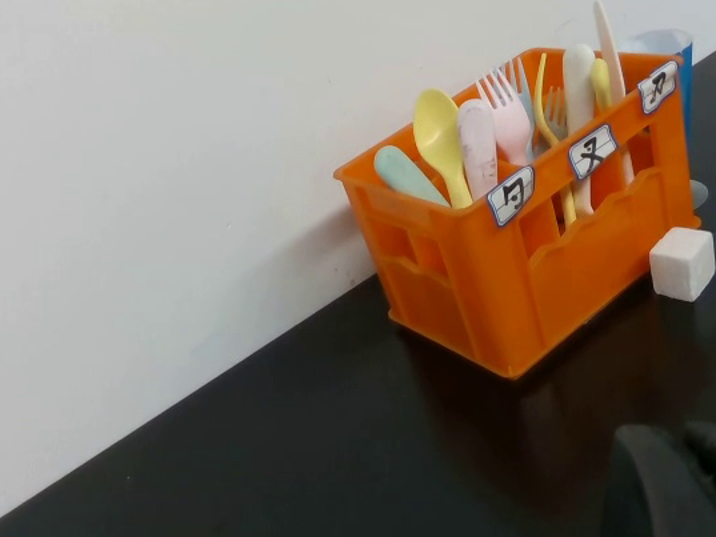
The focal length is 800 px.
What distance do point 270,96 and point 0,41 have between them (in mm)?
186

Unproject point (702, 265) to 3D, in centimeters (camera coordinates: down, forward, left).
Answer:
(-0.2, 52.6, -22.2)

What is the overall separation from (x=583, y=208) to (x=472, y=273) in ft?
0.324

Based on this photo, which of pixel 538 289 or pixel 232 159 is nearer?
pixel 538 289

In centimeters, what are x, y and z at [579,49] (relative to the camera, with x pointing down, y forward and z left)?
(-13.4, 50.0, -13.6)

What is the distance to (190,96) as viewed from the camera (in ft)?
1.880

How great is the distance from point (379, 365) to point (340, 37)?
0.830 feet

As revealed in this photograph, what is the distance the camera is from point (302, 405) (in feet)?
1.890

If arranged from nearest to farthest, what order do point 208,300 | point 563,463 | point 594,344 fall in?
point 563,463
point 594,344
point 208,300

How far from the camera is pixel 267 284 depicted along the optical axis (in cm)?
64.7

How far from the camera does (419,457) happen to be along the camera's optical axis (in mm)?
493

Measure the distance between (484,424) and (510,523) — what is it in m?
0.079

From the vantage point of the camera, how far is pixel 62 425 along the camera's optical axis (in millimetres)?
590

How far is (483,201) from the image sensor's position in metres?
0.458

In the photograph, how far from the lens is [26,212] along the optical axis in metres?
0.536

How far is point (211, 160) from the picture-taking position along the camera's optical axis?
59.4 centimetres

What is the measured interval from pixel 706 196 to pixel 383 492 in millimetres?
348

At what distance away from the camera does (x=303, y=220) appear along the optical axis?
0.649 metres

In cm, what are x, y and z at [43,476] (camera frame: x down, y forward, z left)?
(15.3, 59.3, 23.1)

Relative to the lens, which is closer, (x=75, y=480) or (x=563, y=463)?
(x=563, y=463)

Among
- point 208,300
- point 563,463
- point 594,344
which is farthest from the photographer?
point 208,300

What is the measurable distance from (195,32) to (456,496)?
354 millimetres

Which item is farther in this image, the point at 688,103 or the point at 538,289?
the point at 688,103
